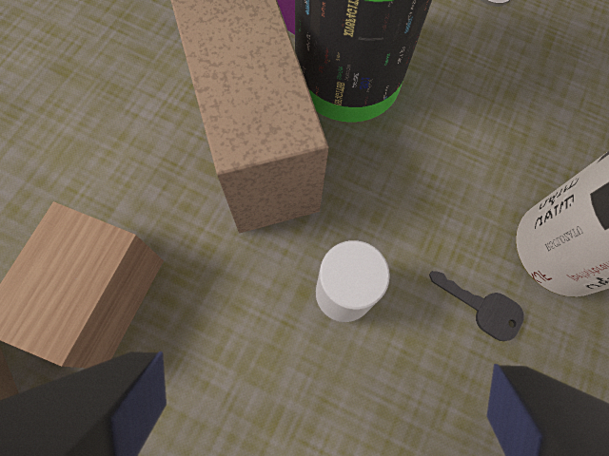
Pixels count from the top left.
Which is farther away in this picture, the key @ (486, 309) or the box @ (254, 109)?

the key

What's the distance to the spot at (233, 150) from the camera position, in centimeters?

17.6 centimeters from the camera.

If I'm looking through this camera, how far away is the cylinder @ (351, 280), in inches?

7.5 inches, roughly.

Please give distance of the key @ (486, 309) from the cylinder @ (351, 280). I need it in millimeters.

Roughly 84 millimeters in a straight line.

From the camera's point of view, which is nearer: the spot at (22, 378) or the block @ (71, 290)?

Going with the block @ (71, 290).

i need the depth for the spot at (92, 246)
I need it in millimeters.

Somewhere near 193 millimeters.

